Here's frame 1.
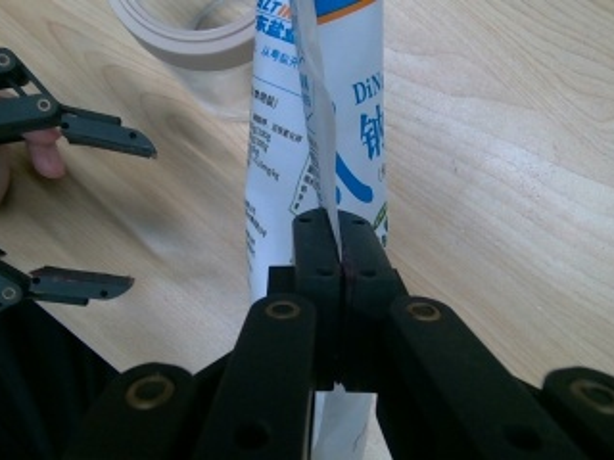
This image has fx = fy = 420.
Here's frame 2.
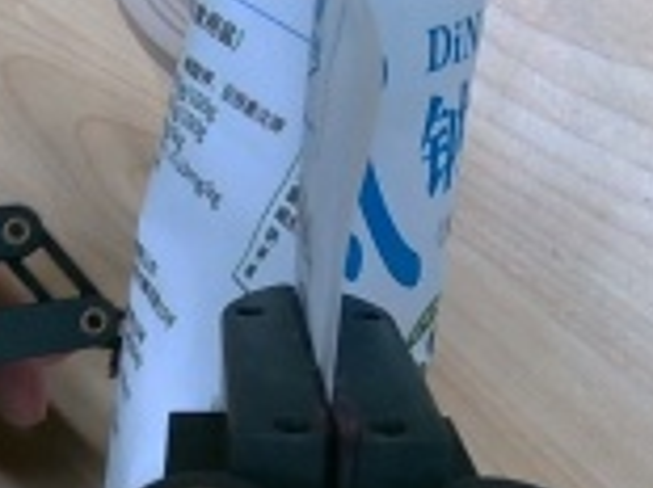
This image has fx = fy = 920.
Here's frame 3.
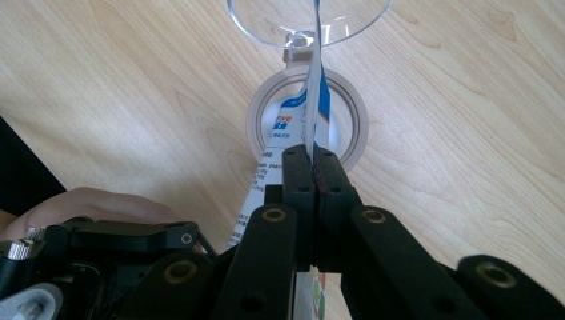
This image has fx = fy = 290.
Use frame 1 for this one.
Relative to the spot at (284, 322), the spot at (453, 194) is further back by 16.9 cm.
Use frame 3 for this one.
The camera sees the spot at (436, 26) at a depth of 28.5 cm.
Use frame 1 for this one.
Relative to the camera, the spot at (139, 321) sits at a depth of 24.4 cm.
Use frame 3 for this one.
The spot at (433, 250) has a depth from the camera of 27.8 cm.
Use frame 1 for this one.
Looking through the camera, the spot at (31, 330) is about 29.4 cm away.
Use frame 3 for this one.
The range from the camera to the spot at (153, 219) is 17.1 cm.
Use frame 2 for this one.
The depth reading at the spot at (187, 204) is 14.3 cm.
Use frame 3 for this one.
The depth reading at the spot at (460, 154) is 28.1 cm.
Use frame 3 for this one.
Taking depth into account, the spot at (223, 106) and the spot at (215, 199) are 8.9 cm apart.
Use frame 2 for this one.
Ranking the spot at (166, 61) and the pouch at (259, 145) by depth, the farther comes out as the spot at (166, 61).
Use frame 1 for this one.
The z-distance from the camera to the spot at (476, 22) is 23.9 cm.
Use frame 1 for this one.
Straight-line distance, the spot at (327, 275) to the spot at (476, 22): 22.2 cm.
